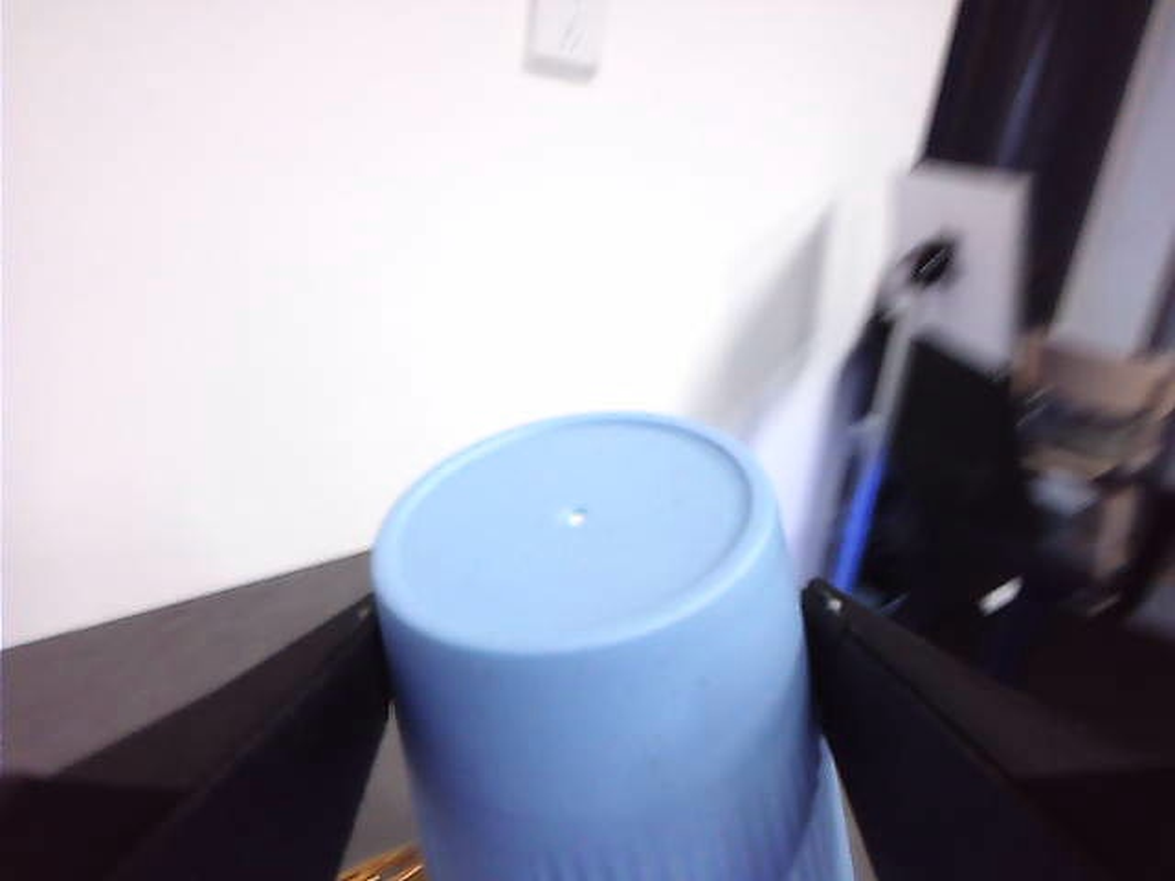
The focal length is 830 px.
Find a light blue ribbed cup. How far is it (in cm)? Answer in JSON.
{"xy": [584, 591], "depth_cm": 9.9}
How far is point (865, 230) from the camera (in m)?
1.22
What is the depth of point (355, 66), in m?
0.64
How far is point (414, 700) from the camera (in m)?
0.11
